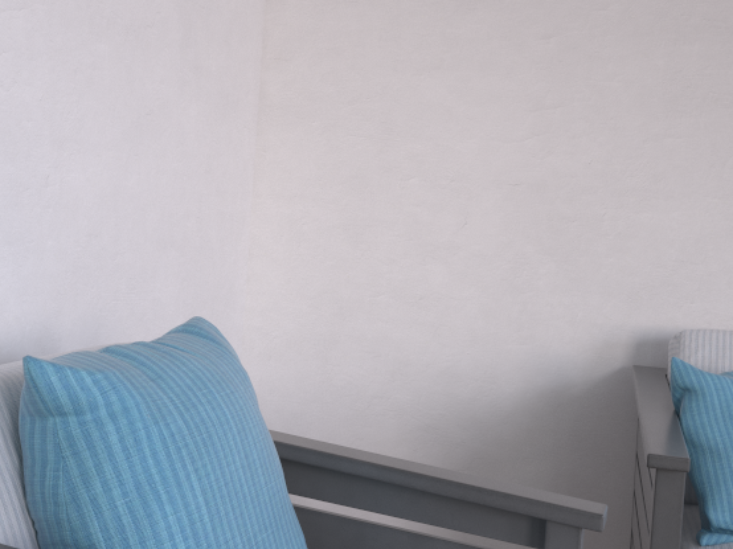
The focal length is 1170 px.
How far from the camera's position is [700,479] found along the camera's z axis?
93.2 inches

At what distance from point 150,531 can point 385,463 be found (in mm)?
544

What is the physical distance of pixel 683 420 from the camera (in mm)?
2411

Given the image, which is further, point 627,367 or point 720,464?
point 627,367

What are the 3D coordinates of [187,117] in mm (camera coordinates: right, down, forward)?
(-393, -346, 2541)

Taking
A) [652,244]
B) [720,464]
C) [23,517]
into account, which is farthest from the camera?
[652,244]

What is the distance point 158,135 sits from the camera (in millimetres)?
2375

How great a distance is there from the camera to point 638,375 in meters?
2.79

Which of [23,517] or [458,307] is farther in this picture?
[458,307]

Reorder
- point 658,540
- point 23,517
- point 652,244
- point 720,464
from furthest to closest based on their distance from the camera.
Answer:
point 652,244 → point 720,464 → point 658,540 → point 23,517

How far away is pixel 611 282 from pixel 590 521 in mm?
1350

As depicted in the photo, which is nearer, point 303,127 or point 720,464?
point 720,464

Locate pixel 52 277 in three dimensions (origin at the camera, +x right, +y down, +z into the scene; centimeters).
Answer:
(-53, 1, 194)

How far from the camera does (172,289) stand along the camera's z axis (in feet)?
8.35

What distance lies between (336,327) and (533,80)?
80 centimetres

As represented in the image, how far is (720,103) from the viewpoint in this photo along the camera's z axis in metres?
2.88

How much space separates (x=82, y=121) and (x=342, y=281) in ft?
3.88

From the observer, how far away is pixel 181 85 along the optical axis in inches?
98.0

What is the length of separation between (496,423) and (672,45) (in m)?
1.02

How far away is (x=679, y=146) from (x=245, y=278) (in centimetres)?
113

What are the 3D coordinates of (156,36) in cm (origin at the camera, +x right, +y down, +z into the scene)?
(-42, -48, 232)

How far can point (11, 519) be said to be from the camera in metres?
1.29

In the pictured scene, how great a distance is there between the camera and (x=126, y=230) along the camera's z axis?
225 cm
